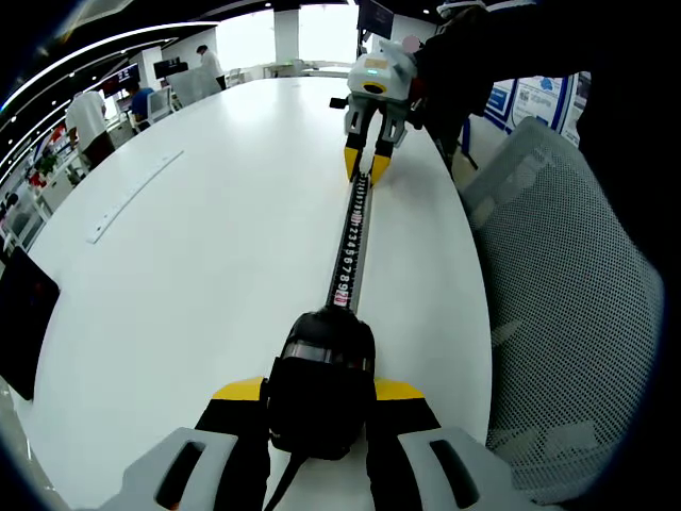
Question: Under 57 cm from the camera, the surface at 401,105? Return a boolean.
Answer: True

Question: What is the distance between the camera and the surface at 176,209? In centimeters, please.
Answer: 27.6 cm.

Question: What's the camera's distance to the surface at 188,331? In centimeters, please.
Answer: 17.5 cm.

Question: If you measured straight from the surface at 469,418 to the surface at 176,209 with a ruler, what would you get? In centimeters, please.
Answer: 43.6 cm.

Question: More than 10 cm between the camera and the surface at 513,246? Return a boolean.
Answer: True

Question: What depth does the camera see the surface at 513,318 at? In centimeters, please.
Answer: 18.6 cm.

